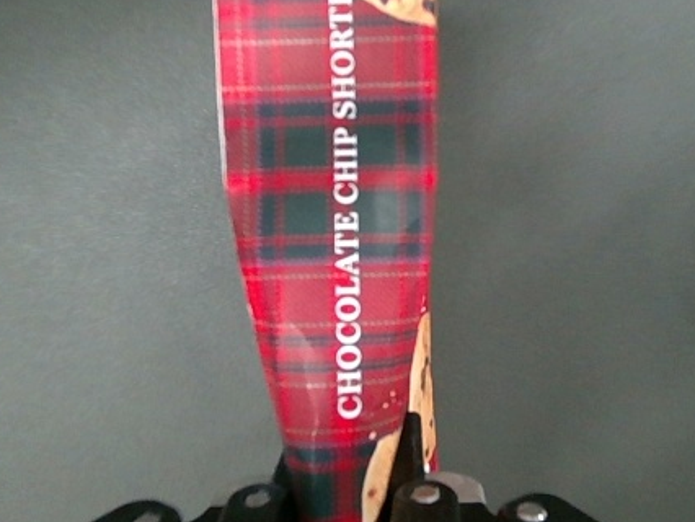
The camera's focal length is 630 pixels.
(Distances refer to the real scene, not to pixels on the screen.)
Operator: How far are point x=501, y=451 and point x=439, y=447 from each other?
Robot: That's roughly 24 millimetres.
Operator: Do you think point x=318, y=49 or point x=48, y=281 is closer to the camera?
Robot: The nearer one is point x=318, y=49.
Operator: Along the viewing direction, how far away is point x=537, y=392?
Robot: Looks like 240 millimetres.
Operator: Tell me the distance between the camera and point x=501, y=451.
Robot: Its depth is about 244 millimetres.
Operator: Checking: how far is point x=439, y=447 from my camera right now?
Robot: Its depth is about 245 millimetres.
